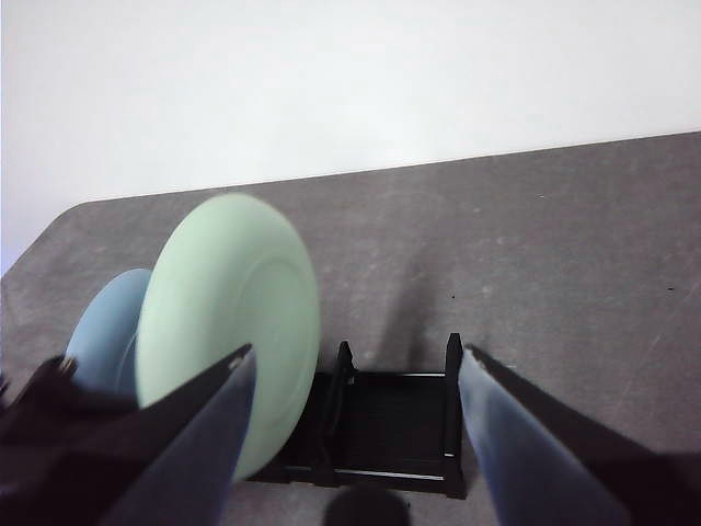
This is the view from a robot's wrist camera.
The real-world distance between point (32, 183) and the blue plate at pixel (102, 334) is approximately 0.77 m.
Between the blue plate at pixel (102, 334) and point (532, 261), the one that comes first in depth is the blue plate at pixel (102, 334).
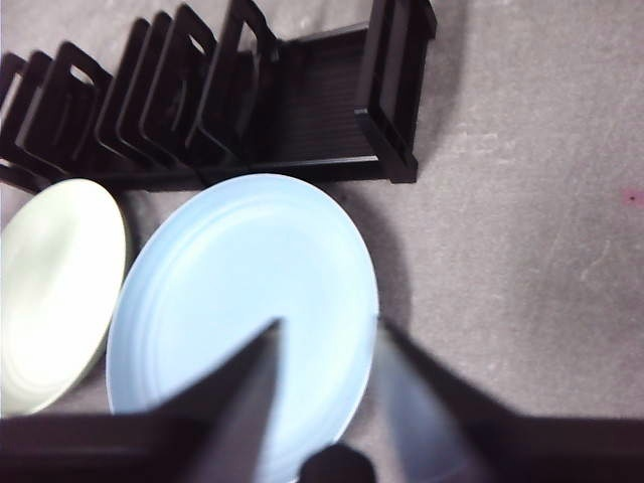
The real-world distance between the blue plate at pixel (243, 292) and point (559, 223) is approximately 0.20 m.
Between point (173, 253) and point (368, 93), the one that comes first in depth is point (368, 93).
